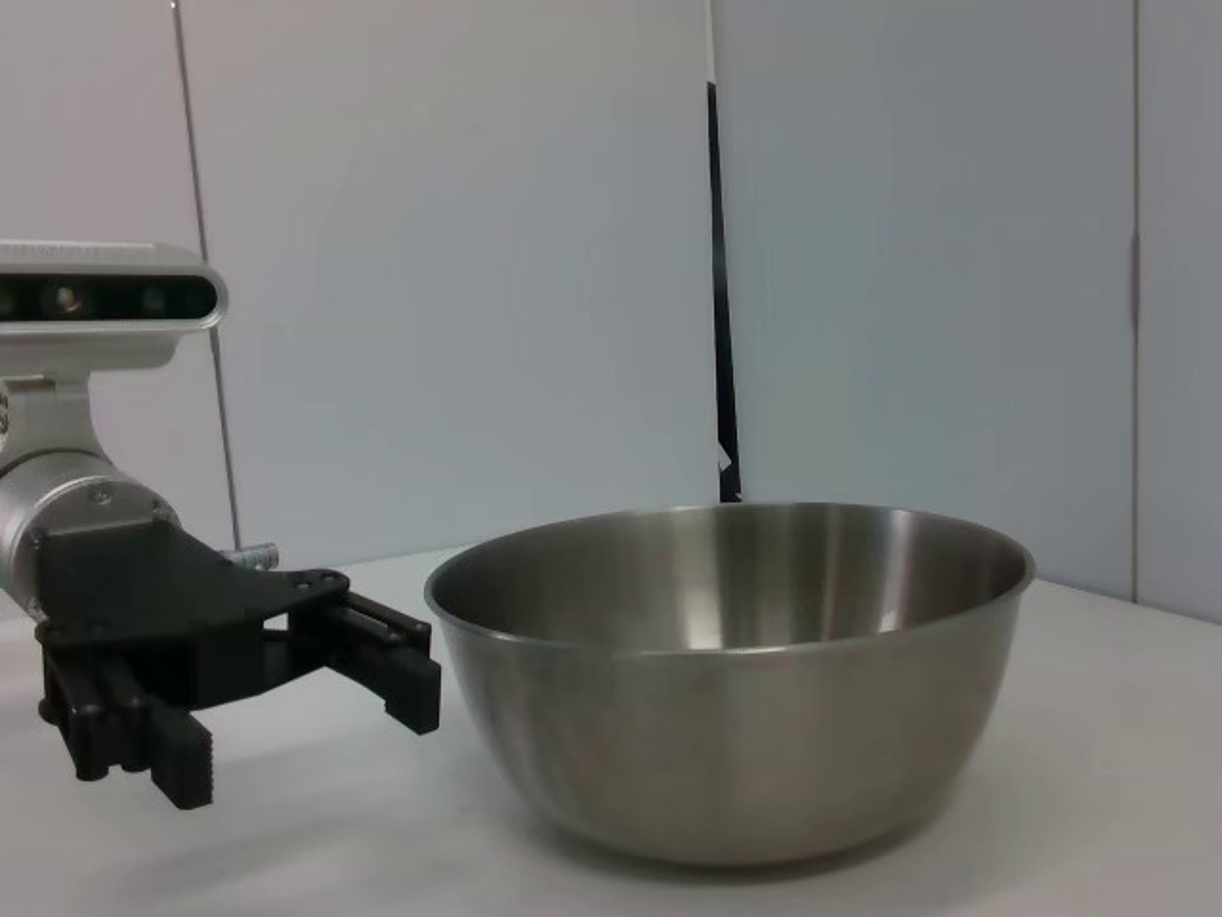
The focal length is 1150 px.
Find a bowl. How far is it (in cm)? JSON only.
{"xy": [753, 682], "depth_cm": 32.9}
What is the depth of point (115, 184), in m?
0.76
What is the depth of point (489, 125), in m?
0.86
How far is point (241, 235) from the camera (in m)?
0.80
